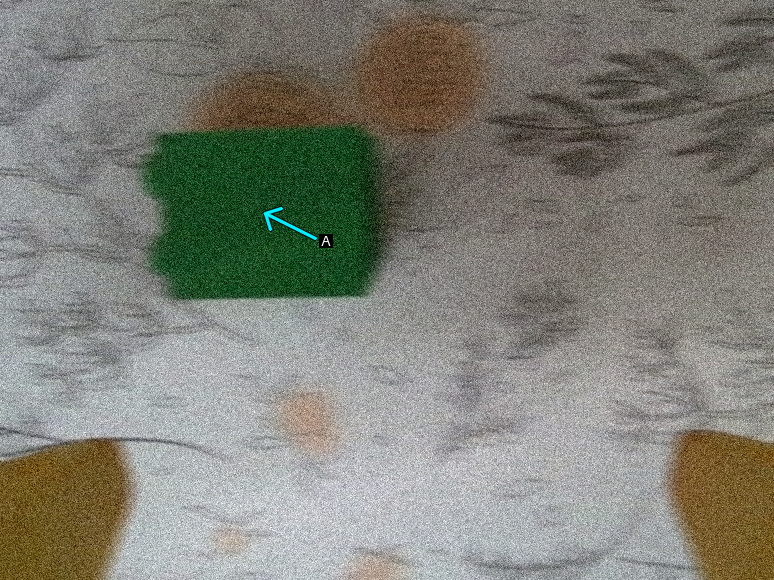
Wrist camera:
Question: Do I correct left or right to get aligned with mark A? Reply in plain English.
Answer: Compared with the jaws, mark A is off to the left.

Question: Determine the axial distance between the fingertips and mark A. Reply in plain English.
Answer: The along-axis distance from the fingertips to mark A works out to 26 millimeters.

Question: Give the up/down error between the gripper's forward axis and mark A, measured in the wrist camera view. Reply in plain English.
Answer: Seen from the wrist camera, mark A sits off the gripper axis vertically, at 35 millimeters up.

